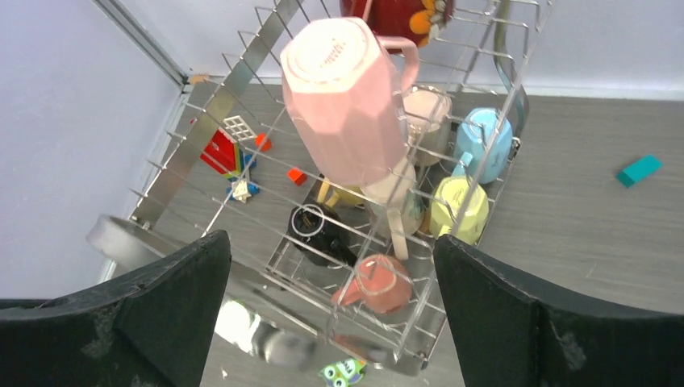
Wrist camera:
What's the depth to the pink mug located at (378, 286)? 441 millimeters
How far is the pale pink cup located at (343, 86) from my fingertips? 97 millimeters
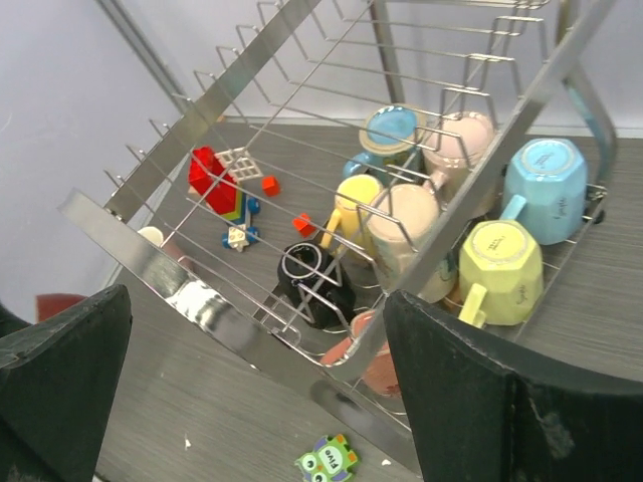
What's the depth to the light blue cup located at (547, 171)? 440 millimeters
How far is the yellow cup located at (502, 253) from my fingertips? 355 millimeters
